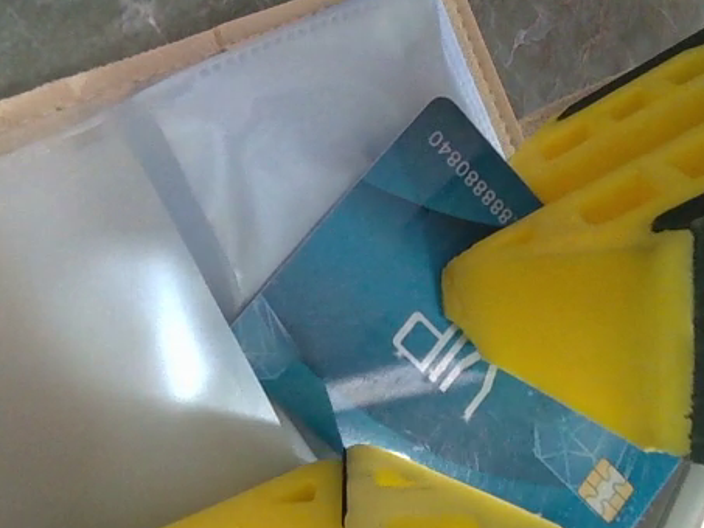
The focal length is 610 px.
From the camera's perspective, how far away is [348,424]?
0.096m

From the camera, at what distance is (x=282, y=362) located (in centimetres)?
9.1

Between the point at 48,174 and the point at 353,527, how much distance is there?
2.20 inches

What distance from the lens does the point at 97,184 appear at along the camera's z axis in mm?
78

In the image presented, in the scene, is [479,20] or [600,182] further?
[479,20]

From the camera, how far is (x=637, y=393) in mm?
82

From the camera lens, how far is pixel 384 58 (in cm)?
10.9

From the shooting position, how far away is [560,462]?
0.110 m

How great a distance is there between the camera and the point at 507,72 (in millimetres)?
148

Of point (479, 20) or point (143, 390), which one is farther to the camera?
point (479, 20)

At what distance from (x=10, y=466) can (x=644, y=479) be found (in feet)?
0.351

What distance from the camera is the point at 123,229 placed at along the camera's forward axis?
0.080 meters

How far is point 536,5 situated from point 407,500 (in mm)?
136

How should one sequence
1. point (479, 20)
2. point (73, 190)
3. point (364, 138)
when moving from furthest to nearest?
point (479, 20) → point (364, 138) → point (73, 190)

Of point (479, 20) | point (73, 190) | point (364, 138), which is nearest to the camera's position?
point (73, 190)

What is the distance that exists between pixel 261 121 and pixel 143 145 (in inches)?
0.76

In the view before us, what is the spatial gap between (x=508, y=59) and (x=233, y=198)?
0.296 ft

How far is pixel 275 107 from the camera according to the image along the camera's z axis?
96 millimetres

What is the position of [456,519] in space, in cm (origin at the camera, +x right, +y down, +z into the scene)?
(1.2, 2.9, 7.1)

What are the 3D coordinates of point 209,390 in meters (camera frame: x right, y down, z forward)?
(-0.020, 0.018, 0.085)

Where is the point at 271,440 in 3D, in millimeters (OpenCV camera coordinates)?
(-12, 26, 90)

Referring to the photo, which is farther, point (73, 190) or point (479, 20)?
point (479, 20)

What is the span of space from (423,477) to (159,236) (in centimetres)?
4.8
